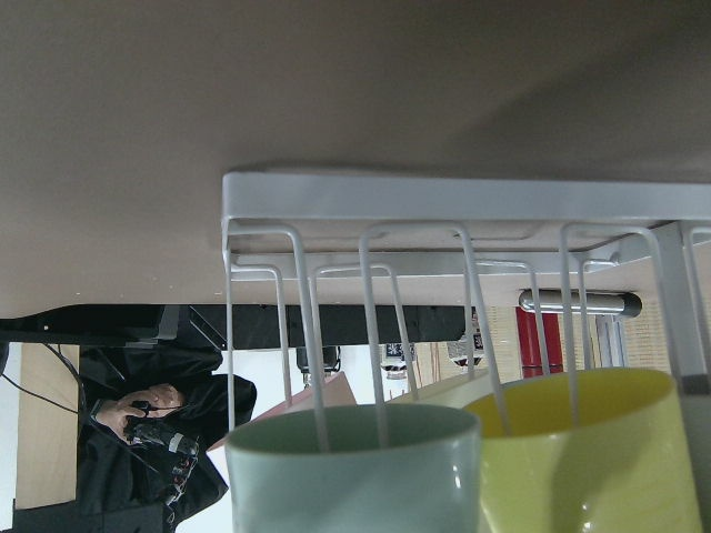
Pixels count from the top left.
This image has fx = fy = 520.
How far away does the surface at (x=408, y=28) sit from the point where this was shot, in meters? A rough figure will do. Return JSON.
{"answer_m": 0.09}
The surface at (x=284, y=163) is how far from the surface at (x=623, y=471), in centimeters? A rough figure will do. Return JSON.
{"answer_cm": 13}
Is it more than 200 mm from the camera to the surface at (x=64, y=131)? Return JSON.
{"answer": false}
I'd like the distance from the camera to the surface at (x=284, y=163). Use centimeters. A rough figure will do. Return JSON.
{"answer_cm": 16}
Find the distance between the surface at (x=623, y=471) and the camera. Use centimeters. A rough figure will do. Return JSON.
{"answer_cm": 14}
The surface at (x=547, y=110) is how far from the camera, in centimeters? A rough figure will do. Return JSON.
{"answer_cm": 13}
